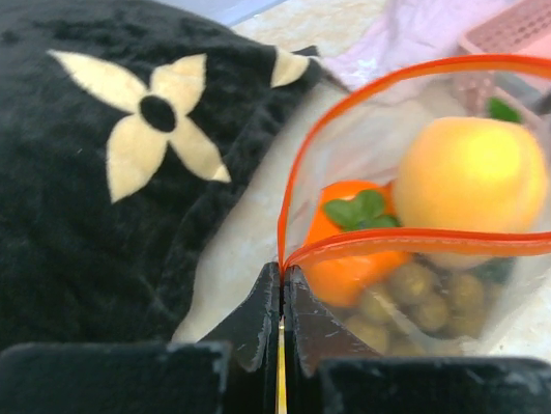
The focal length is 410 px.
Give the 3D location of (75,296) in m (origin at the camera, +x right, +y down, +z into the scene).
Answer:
(-0.138, 0.062, 0.277)

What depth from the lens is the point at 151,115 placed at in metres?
0.340

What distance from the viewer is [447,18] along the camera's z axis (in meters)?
0.480

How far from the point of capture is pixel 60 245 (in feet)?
0.900

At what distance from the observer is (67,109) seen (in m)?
0.307

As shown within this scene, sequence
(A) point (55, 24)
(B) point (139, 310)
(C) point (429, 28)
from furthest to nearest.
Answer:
(C) point (429, 28), (A) point (55, 24), (B) point (139, 310)

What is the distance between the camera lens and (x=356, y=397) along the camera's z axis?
0.031 metres

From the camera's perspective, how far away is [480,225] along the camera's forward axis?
201 mm

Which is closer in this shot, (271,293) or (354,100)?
(271,293)

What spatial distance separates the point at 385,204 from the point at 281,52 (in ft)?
0.930

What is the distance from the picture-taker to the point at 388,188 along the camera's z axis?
22.8 centimetres

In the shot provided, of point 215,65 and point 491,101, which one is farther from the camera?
point 215,65

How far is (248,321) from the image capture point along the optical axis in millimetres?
93

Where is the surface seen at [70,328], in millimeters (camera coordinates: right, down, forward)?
(-140, 83, 273)

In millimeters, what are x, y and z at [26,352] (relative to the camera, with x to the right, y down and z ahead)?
(-21, 12, 34)

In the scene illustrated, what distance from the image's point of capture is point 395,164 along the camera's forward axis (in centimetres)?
22.8

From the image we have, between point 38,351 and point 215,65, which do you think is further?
point 215,65

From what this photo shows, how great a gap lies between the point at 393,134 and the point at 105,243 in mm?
214

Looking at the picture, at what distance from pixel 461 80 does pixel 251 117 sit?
0.793ft

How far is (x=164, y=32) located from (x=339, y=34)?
0.959 feet

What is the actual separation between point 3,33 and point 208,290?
28.6cm

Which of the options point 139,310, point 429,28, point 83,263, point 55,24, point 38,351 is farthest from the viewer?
point 429,28

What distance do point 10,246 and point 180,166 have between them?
143mm
